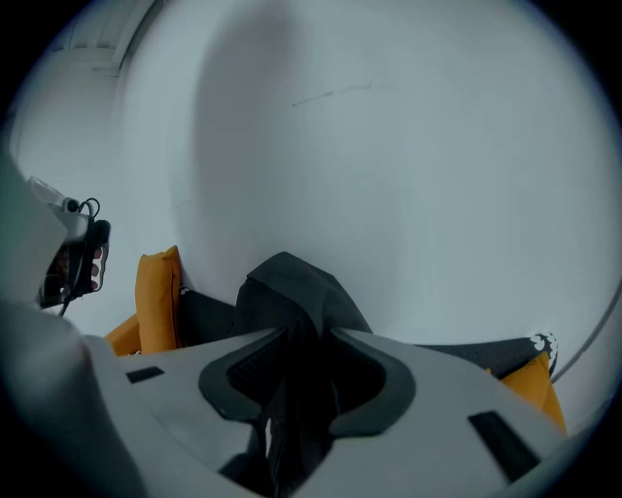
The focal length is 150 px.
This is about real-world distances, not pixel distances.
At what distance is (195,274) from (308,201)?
0.422m

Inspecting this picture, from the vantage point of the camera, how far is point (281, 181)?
18.4 cm

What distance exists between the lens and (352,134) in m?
0.133

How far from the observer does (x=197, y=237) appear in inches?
12.19

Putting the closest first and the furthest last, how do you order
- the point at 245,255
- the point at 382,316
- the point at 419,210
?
the point at 419,210, the point at 382,316, the point at 245,255

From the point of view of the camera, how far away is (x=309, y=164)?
163 mm

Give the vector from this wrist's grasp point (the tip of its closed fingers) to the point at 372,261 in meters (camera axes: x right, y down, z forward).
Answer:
(0.085, -0.038, 0.073)

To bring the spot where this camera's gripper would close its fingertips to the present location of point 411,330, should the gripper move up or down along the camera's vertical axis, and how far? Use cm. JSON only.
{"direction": "down", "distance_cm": 7.7}

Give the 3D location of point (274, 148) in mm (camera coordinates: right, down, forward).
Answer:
(-49, -134, 169)

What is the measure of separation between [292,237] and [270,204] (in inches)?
2.26

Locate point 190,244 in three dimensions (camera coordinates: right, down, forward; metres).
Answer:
(-0.334, -0.014, 0.336)

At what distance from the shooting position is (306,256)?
21.2 centimetres

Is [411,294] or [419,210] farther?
[411,294]

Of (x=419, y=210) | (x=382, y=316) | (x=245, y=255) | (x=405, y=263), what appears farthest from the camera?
(x=245, y=255)

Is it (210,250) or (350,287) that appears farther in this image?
(210,250)

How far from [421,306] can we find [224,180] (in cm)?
36.8

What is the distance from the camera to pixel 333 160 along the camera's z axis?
0.151 m

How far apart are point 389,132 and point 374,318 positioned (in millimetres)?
249

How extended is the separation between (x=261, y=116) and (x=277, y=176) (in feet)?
0.303

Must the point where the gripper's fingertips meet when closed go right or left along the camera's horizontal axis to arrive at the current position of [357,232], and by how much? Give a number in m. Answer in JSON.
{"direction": "right", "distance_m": 0.063}

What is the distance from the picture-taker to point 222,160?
0.204 metres

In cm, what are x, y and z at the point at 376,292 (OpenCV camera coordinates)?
(9.2, 6.0, 19.3)

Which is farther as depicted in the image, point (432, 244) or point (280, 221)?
point (280, 221)

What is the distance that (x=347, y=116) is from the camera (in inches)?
4.94

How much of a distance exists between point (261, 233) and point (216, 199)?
0.121 metres

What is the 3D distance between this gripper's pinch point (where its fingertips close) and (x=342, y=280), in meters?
0.112

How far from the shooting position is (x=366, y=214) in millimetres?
161
